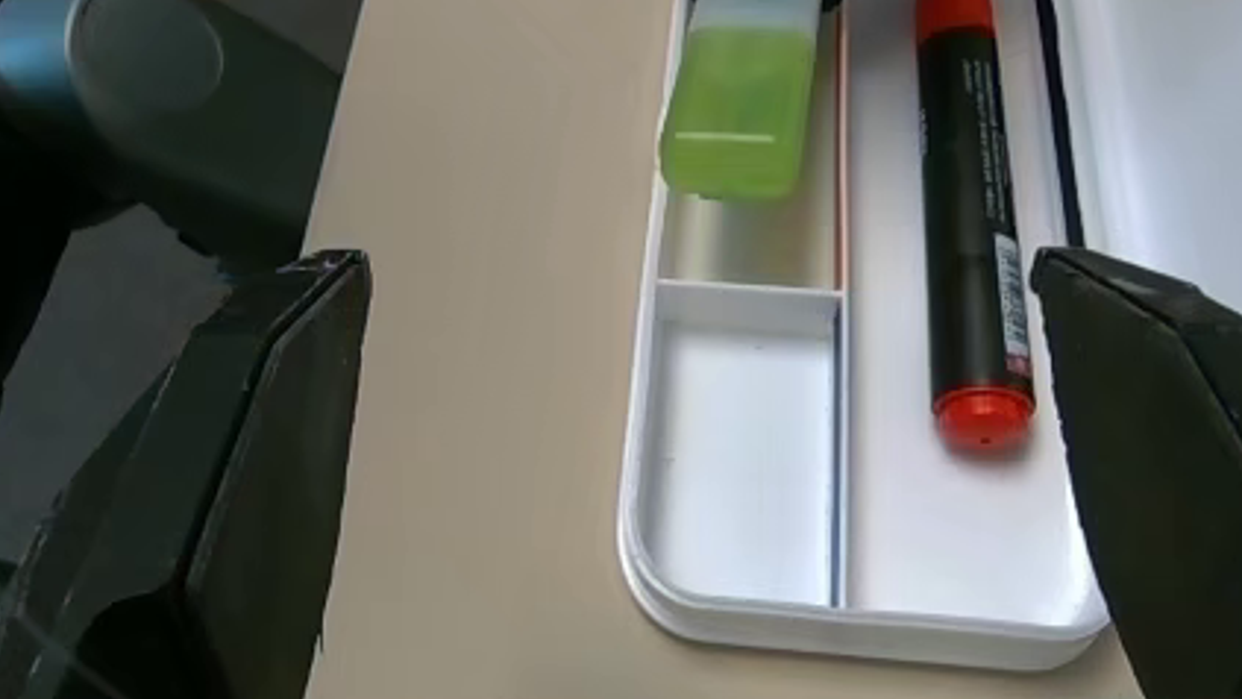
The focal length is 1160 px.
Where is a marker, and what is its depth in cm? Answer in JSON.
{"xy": [976, 345], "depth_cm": 21.2}
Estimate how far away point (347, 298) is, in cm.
11.4
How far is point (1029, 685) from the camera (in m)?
0.19
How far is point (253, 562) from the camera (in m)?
0.09
